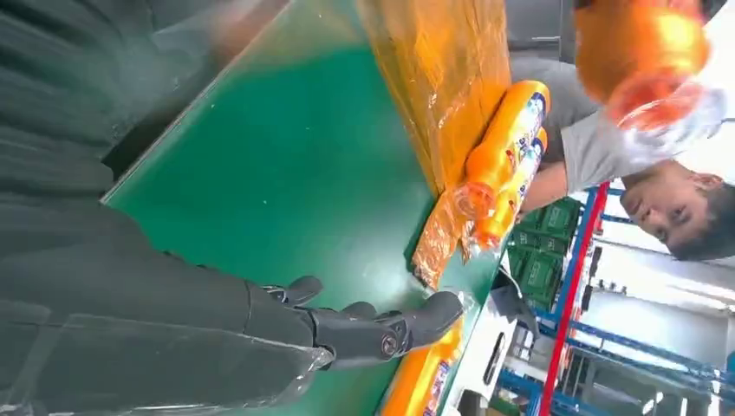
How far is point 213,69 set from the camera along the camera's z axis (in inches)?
9.12

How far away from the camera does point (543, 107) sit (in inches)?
25.57

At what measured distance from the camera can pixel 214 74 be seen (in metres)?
0.23

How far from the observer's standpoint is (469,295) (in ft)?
2.57
